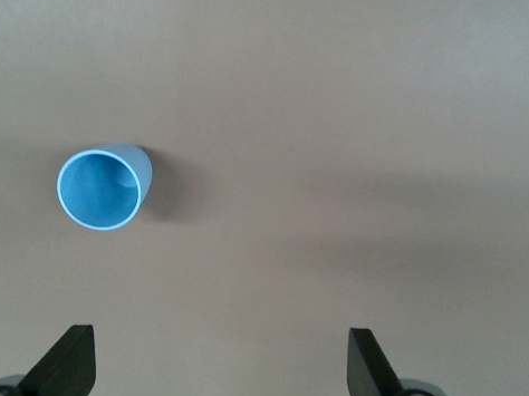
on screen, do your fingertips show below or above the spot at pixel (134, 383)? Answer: In the picture, the fingertips are above the spot at pixel (134, 383).
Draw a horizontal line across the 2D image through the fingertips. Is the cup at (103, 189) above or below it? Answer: In the 2D image, the cup at (103, 189) is above the fingertips.
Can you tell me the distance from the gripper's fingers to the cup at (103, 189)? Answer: I'd put it at 36.8 cm.
